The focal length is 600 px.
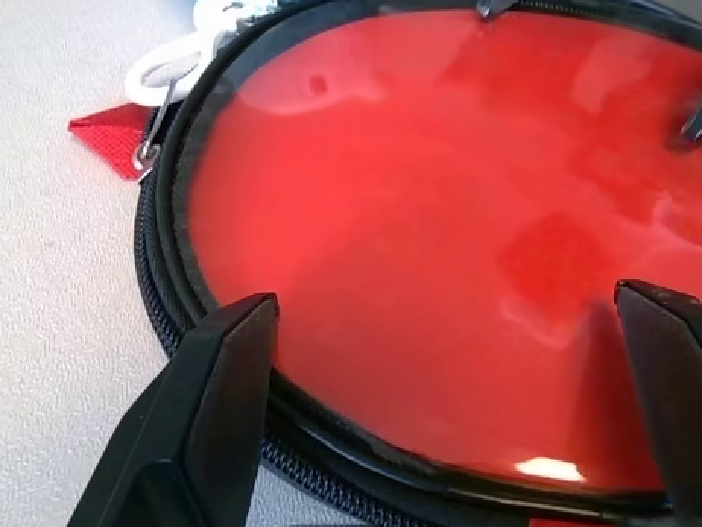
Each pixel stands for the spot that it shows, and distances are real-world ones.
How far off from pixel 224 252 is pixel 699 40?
0.531 ft

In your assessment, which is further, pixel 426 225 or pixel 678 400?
pixel 426 225

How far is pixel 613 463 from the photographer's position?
11.3 centimetres

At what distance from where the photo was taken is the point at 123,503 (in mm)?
71

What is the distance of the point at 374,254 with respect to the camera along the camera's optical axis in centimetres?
14.5

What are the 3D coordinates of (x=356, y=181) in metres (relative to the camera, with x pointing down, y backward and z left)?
(-0.021, -0.159, -0.002)

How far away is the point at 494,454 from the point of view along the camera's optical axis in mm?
116

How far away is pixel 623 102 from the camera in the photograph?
17.3 cm

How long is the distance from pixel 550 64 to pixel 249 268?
0.372 ft

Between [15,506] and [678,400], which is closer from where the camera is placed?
[678,400]

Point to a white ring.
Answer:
[169,75]

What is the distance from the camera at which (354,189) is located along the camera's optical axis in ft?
0.517

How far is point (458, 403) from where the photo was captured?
0.122m

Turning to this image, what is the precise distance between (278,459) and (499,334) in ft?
0.176

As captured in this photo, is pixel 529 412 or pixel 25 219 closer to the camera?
pixel 529 412

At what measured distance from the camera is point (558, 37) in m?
0.190

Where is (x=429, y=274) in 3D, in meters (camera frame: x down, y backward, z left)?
(0.003, -0.141, -0.018)

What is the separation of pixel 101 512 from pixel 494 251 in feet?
0.335
